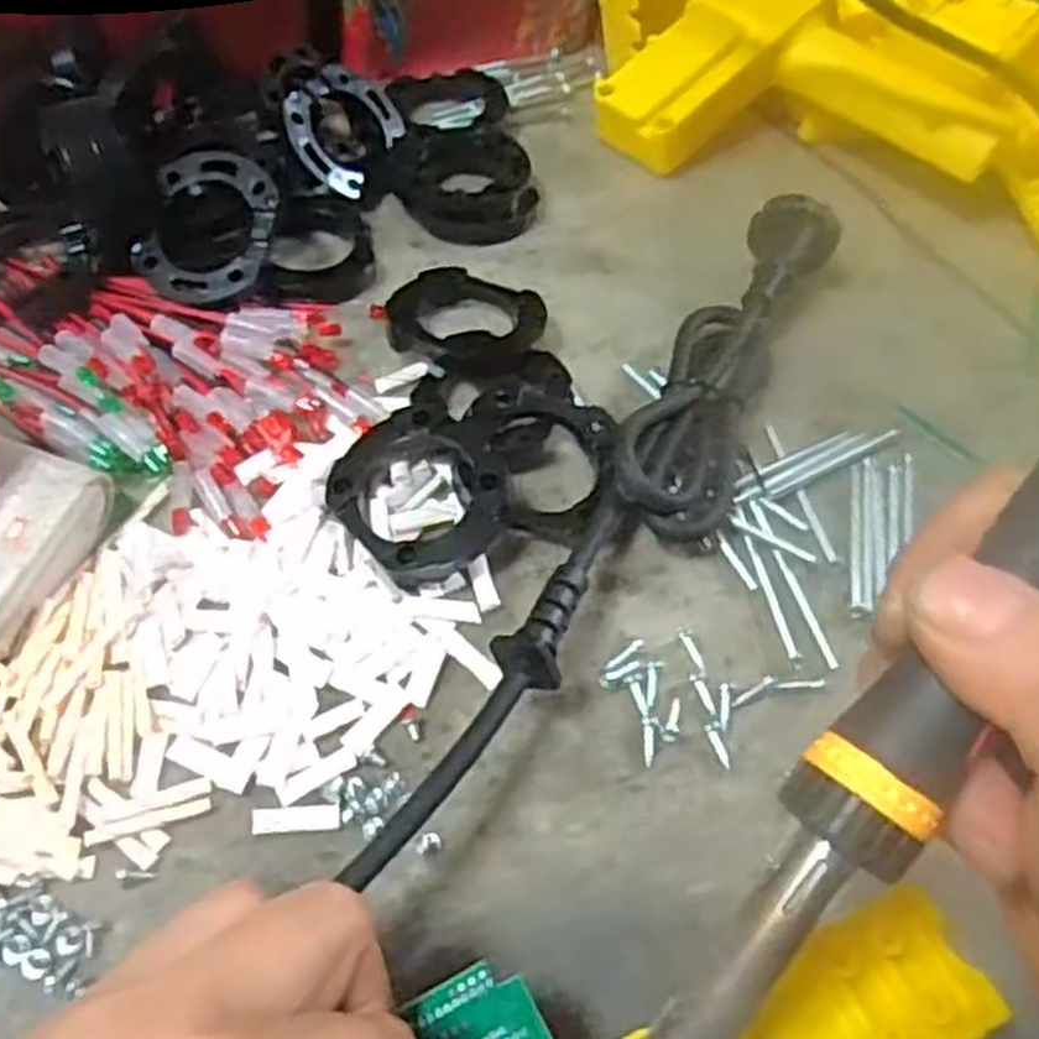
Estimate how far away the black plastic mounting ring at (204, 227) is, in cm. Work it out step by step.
Opposite edges: (204, 148), (204, 306)
Physical size ≈ 5.9 cm
Size in the image = 306 - 148 = 158 px
Focal length ≈ 990 px
Depth = focal length · physical size / size in the image = 990 · 5.9 / 158 = 37.0 cm
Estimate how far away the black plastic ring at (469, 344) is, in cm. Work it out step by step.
Opposite edges: (389, 296), (534, 344)
Physical size ≈ 5.7 cm
Size in the image = √((534 - 389)² + (344 - 296)²) = 153 px
Depth = focal length · physical size / size in the image = 990 · 5.7 / 153 = 36.9 cm
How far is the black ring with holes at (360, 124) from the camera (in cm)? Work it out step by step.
Opposite edges: (288, 85), (391, 151)
Physical size ≈ 5.1 cm
Size in the image = √((391 - 288)² + (151 - 85)²) = 122 px
Depth = focal length · physical size / size in the image = 990 · 5.1 / 122 = 41.4 cm
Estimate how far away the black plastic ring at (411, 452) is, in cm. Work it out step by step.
Opposite edges: (368, 430), (484, 554)
Physical size ≈ 5.4 cm
Size in the image = √((484 - 368)² + (554 - 430)²) = 170 px
Depth = focal length · physical size / size in the image = 990 · 5.4 / 170 = 31.4 cm
